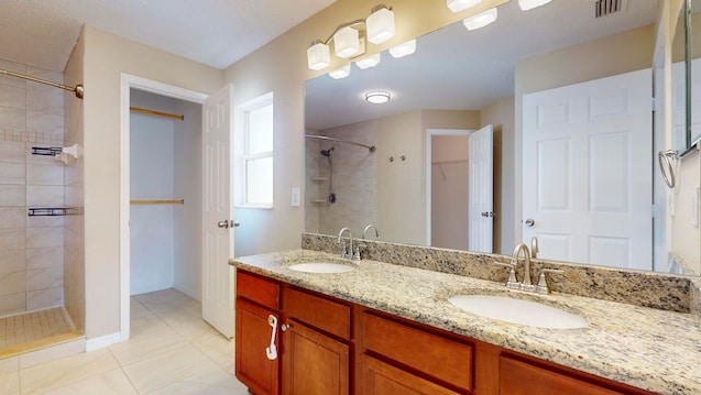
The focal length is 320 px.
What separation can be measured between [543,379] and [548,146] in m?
0.88

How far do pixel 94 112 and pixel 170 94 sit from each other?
582 millimetres

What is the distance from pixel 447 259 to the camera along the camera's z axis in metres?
1.48

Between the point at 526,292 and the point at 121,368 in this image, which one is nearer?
the point at 526,292

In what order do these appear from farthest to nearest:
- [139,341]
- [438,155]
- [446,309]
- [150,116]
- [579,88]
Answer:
[150,116], [139,341], [438,155], [579,88], [446,309]

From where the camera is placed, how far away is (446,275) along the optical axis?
1.42 meters

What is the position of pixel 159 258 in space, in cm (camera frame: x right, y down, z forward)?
(-227, 72, 378)

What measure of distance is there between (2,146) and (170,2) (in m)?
2.31

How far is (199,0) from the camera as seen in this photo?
1.98 meters

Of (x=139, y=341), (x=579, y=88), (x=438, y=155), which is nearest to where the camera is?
(x=579, y=88)

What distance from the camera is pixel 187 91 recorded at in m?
2.81

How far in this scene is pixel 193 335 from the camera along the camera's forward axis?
262 cm

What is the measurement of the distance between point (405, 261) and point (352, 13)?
146cm

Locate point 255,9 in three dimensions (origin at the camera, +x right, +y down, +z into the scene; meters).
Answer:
(-0.61, -1.22, 2.07)

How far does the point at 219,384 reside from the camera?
6.38 ft

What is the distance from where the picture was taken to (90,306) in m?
2.33

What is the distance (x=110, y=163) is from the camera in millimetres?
2413

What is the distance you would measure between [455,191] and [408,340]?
2.80 ft

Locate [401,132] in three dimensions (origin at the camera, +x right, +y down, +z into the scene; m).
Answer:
(0.29, -0.37, 1.81)

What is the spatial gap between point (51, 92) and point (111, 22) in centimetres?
151

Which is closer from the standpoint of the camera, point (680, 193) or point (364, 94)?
point (680, 193)

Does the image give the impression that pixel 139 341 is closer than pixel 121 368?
No

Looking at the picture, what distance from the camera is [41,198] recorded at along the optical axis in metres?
3.07
